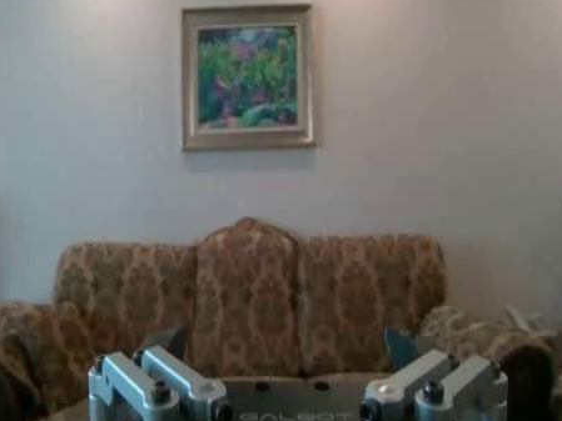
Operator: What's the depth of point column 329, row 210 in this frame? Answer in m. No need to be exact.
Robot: The camera is 2.4 m from point column 329, row 210.
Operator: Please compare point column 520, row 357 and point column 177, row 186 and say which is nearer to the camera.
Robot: Looks like point column 520, row 357.
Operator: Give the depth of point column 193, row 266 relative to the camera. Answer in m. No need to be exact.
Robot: 2.1 m.
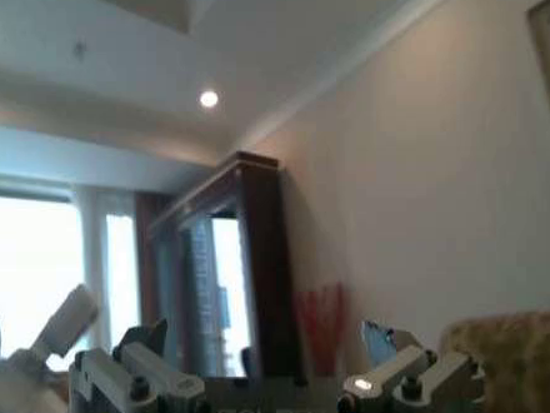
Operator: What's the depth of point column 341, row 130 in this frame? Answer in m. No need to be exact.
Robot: The camera is 2.9 m from point column 341, row 130.
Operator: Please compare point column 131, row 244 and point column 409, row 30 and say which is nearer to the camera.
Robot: Looks like point column 409, row 30.
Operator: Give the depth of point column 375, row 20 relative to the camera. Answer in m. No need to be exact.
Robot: 2.7 m.
